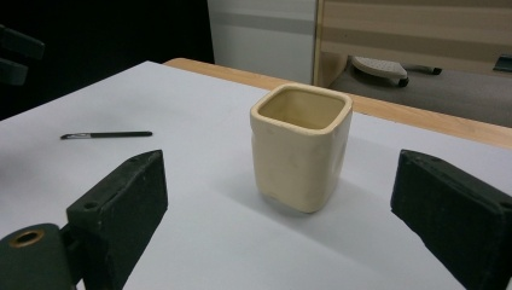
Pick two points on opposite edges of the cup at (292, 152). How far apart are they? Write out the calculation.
Physical size ~ 12.3 cm
Edge pixels: (283, 201), (306, 86)
Apparent size = sqrt((306 - 283)**2 + (201 - 86)**2) = 117 px
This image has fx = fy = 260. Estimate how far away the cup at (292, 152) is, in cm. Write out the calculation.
Distance from the camera = focal length * physical size / apparent size = 260 * 12.3 / 117 = 27.3 cm
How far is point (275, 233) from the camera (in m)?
0.26
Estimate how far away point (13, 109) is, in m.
0.97
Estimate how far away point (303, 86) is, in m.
0.28
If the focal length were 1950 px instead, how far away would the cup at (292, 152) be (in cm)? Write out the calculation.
Distance from the camera = focal length * physical size / apparent size = 1950 * 12.3 / 117 = 205.0 cm
